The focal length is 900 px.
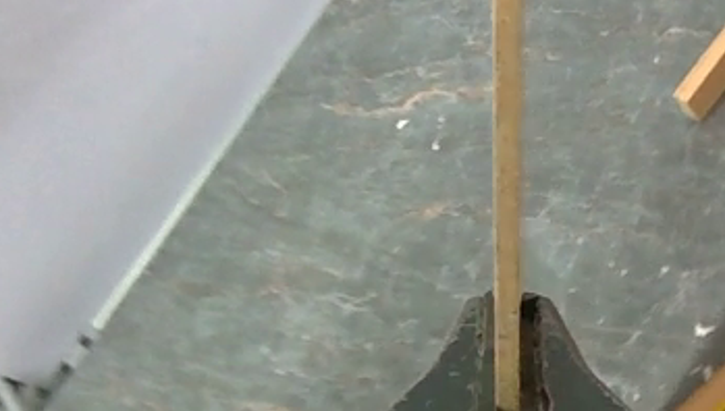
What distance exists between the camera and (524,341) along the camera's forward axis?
0.384 feet

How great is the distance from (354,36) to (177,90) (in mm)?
191

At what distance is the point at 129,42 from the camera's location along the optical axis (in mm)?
856

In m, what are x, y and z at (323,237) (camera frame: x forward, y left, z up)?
(0.709, 0.027, -0.025)

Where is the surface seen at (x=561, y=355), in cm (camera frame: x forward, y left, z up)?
(10.9, -2.5, -1.9)

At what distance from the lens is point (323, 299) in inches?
26.66

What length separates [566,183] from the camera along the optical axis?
0.578 m

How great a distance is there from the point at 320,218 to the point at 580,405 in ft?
2.066

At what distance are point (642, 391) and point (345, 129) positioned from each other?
36.0 centimetres

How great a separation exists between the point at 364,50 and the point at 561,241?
30.3 centimetres

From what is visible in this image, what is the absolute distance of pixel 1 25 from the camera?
0.797 metres

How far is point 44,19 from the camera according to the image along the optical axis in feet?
2.665

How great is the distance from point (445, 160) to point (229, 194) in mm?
233

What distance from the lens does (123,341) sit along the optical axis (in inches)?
32.00

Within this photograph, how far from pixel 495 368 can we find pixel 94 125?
80.8cm

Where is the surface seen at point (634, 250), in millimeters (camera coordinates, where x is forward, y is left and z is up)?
(521, -164, -27)

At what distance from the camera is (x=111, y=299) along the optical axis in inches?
34.01

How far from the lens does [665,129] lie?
1.791 ft
